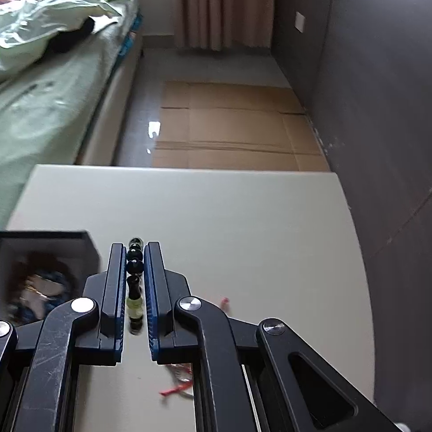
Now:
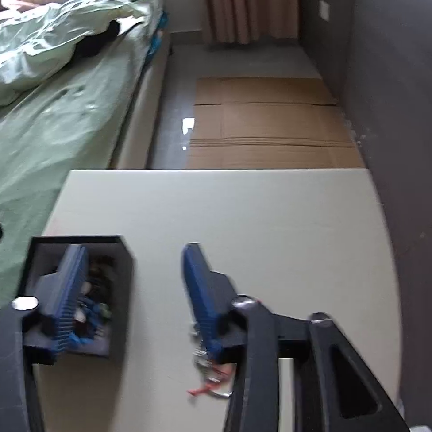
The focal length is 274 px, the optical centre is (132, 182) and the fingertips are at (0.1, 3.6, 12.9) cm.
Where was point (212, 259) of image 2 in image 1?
[170, 258]
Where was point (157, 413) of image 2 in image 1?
[129, 414]
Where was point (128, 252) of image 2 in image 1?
[94, 248]
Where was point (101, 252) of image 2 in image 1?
[66, 248]
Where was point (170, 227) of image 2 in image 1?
[135, 224]
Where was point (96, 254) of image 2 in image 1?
[61, 250]
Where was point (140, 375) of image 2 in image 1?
[107, 376]
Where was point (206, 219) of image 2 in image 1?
[171, 218]
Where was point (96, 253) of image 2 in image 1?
[61, 249]
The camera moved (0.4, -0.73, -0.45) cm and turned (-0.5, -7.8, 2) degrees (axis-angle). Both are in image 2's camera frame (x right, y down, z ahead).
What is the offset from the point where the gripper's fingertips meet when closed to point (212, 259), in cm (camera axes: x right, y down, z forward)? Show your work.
In image 1: (170, 258)
Lens distortion: small
Corrected for the turn = (170, 258) rotated by (0.5, 7.8, -2) degrees = (212, 256)
Disparity in y = 256 − 259 = -3 px, too small to triangulate
Depth by eye ≈ 27.2 cm
Right of the camera ≈ 8.5 cm
Down from the camera ≈ 8.1 cm
Offset = (right, down, depth) − fingertips = (8.5, 8.1, 27.2) − (0.1, 3.6, 12.9) = (8.4, 4.5, 14.3) cm
Between the fingers? no
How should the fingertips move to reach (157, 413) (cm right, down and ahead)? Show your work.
In image 1: (129, 414)
Lens distortion: too large to triangulate
Depth by eye ≈ 18.1 cm
Right of the camera ≈ 2.3 cm
Down from the camera ≈ 21.0 cm
Offset = (right, down, depth) − fingertips = (2.3, 21.0, 18.1) − (0.1, 3.6, 12.9) = (2.2, 17.4, 5.2) cm
Between the fingers? no
